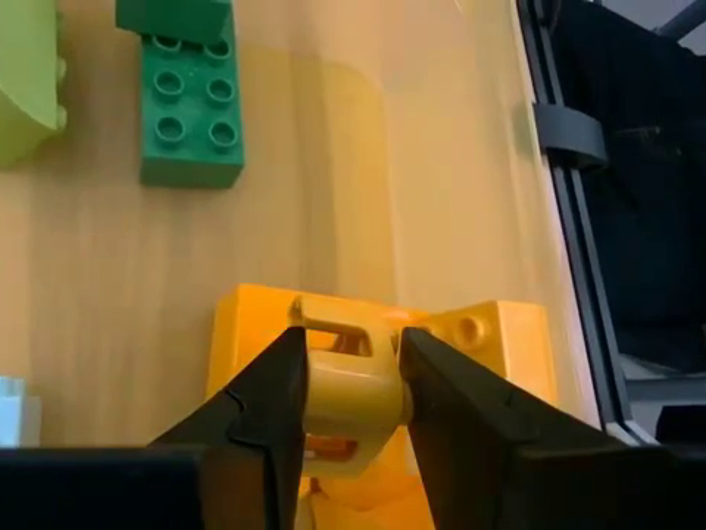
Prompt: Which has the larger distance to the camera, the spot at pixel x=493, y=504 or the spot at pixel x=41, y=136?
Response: the spot at pixel x=41, y=136

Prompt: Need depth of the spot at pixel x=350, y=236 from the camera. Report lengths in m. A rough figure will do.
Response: 0.19 m

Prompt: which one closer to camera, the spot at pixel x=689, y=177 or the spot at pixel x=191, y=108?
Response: the spot at pixel x=191, y=108

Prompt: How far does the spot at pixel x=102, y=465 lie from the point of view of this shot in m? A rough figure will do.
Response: 0.03 m

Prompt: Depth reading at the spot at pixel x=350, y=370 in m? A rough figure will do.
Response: 0.09 m

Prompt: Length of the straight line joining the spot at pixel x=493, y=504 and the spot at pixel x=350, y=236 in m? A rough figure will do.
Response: 0.13 m

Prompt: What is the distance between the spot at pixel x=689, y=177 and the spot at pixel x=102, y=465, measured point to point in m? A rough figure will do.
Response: 0.72 m

